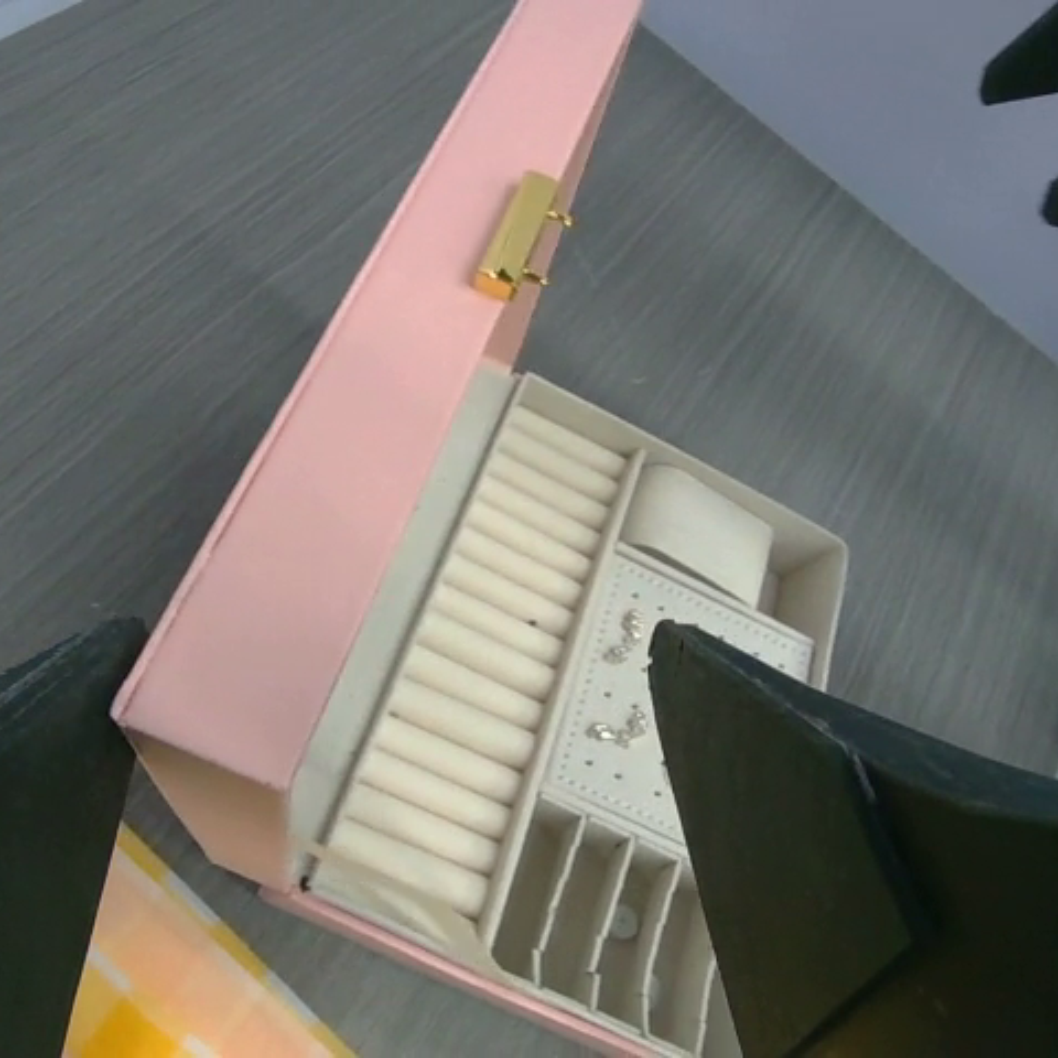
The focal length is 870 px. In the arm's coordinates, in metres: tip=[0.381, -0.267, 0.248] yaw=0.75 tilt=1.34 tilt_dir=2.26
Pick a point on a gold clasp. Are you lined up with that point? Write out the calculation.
Gold clasp: at (532, 208)
Where the gripper would land, going straight down: (257, 822)
Offset right in the picture ~ 0.018 m
Offset up in the picture ~ 0.076 m
Picture right, in the arm's axes = (cos(yaw), sin(yaw)) = (cos(0.75), sin(0.75)) = (0.732, 0.682)
Picture up, in the arm's axes = (-sin(yaw), cos(yaw)) = (-0.682, 0.732)
Move = offset right * picture right + offset up * picture up = 0.018 * (0.732, 0.682) + 0.076 * (-0.682, 0.732) = (-0.039, 0.068) m
Goal = tip + move = (0.381, -0.267) + (-0.039, 0.068) = (0.342, -0.199) m
Distance to move = sqrt((-0.039)**2 + 0.068**2) = 0.078 m
Lined up (within 0.02 m)? 0.078 >= 0.02, so no
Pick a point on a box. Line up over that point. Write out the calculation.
Box: at (384, 699)
Where the gripper would land, going straight down: (257, 822)
Offset right in the picture ~ 0.035 m
Offset up in the picture ~ 0.033 m
Picture right, in the arm's axes = (cos(yaw), sin(yaw)) = (cos(0.75), sin(0.75)) = (0.732, 0.682)
Picture up, in the arm's axes = (-sin(yaw), cos(yaw)) = (-0.682, 0.732)
Move = offset right * picture right + offset up * picture up = 0.035 * (0.732, 0.682) + 0.033 * (-0.682, 0.732) = (0.003, 0.048) m
Goal = tip + move = (0.381, -0.267) + (0.003, 0.048) = (0.384, -0.219) m
Distance to move = sqrt(0.003**2 + 0.048**2) = 0.048 m
Lined up to begin with (within 0.02 m)? 0.048 >= 0.02, so no
